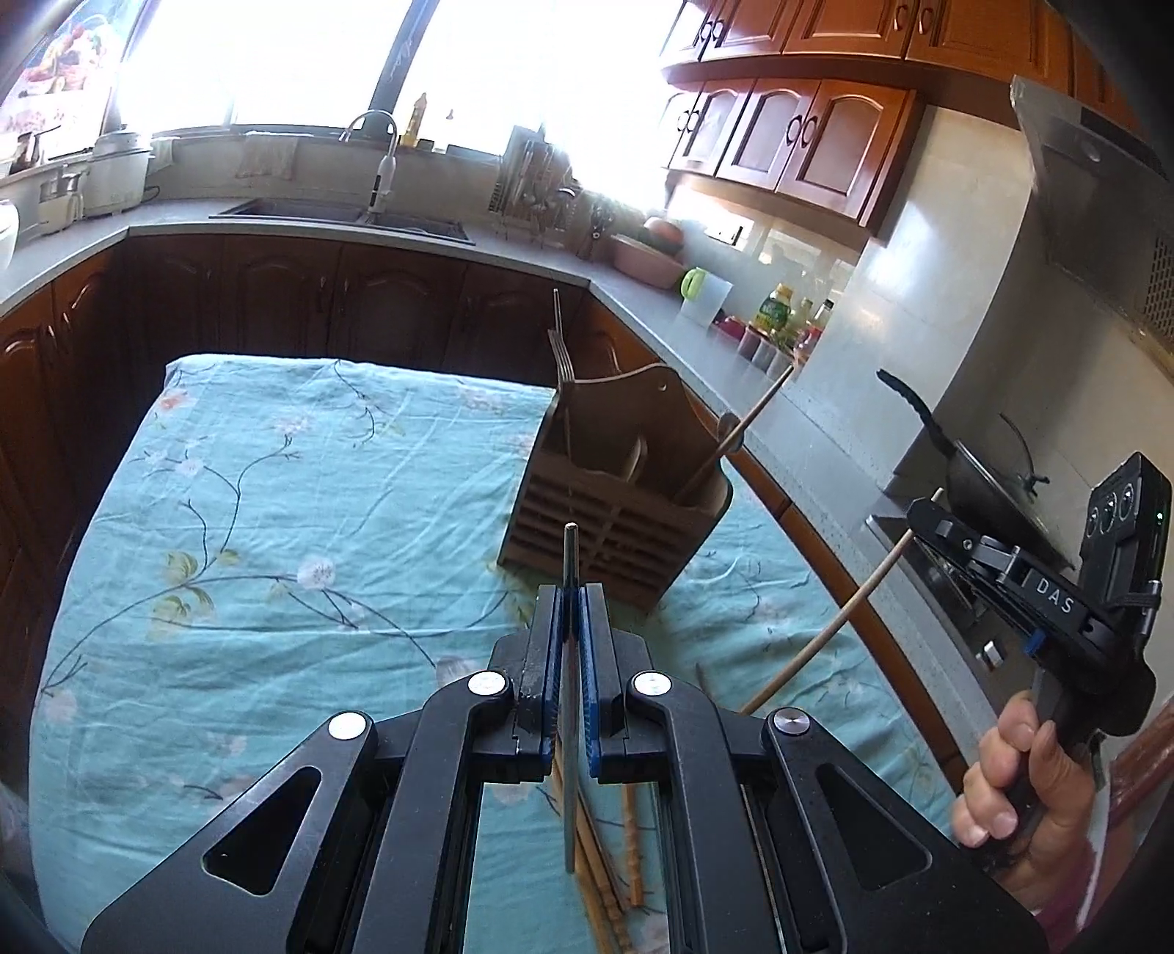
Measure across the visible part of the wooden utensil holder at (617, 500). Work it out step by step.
Actual size ≈ 14.6 cm
Edges: (534, 443), (728, 509)
Apparent size = √((728 − 534)² + (509 − 443)²) = 205 px
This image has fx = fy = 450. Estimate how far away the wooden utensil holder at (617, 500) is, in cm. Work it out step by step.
Distance from the camera = focal length × actual size ÷ apparent size = 450 × 14.6 ÷ 205 = 32.0 cm
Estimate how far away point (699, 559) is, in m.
0.466
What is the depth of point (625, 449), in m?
0.359
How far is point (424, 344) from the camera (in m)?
1.235
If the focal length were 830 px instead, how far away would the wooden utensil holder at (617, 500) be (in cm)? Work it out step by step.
Distance from the camera = focal length × actual size ÷ apparent size = 830 × 14.6 ÷ 205 = 59.1 cm
